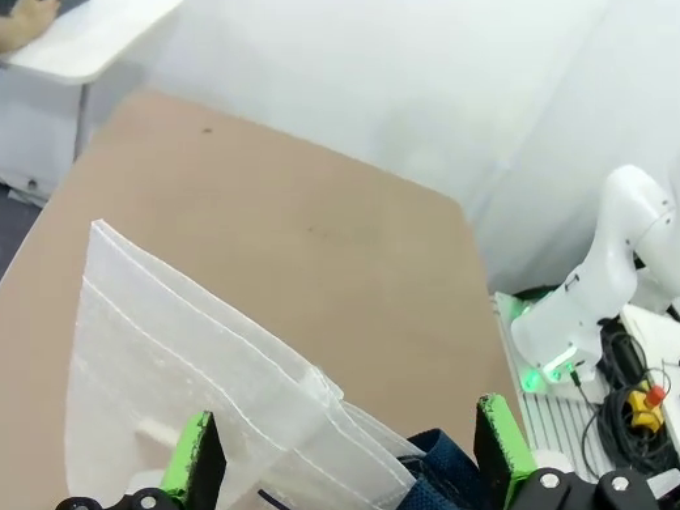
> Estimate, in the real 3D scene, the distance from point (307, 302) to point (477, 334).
237 mm
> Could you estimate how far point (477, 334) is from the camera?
595 mm
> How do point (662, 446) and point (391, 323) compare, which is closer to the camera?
Point (391, 323)
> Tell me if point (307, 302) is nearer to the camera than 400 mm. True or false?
False
